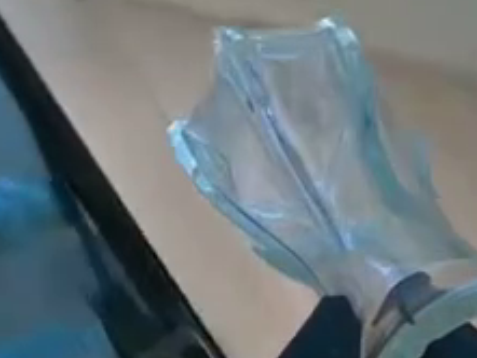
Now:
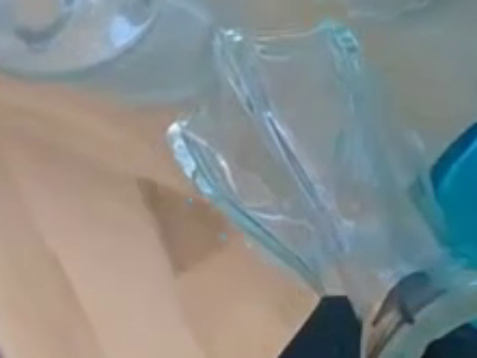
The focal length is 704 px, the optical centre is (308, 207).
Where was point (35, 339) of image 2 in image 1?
[166, 201]
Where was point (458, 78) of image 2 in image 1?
out of view
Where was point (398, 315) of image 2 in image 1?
on the gripper
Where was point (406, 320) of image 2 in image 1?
on the gripper
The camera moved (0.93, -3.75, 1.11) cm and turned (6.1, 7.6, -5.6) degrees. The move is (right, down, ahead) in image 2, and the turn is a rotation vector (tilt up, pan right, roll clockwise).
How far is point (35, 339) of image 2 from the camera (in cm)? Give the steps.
Same point in image 1: (166, 201)
Lens distortion: small
Without the rotation = (166, 201) rotated by (-6.1, -7.6, 5.6) degrees = (62, 258)
Disparity in y = 258 - 339 = -81 px
Pixels from centre = 258 - 207 = 51 px
Depth = (focal length × move down - pixels from centre × move ahead) / disparity = (704 × (-3.75) - 51 × 1.11) / (-81) = (-2640 - 56.61) / (-81) = -2696.61 / (-81) = 33.3 cm
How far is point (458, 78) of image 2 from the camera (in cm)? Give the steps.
Same point in image 1: out of view, so can't triangulate
Estimated depth ≈ 23.8 cm
